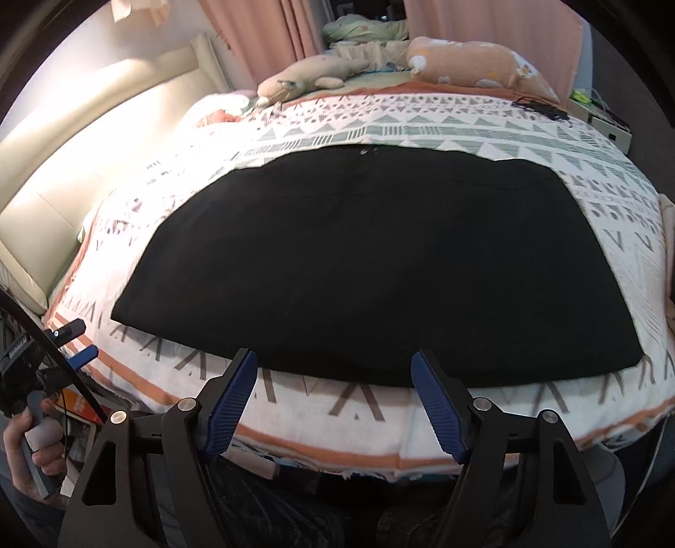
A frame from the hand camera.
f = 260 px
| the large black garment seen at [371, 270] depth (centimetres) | 18 |
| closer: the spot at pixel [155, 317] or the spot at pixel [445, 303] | spot at pixel [445, 303] |
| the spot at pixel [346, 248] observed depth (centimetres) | 20 |
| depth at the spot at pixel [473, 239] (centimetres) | 17 |
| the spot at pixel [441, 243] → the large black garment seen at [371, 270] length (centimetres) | 5 |
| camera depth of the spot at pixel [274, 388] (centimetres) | 15 |
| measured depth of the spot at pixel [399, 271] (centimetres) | 17 |
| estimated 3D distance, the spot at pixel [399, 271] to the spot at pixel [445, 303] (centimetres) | 4 |
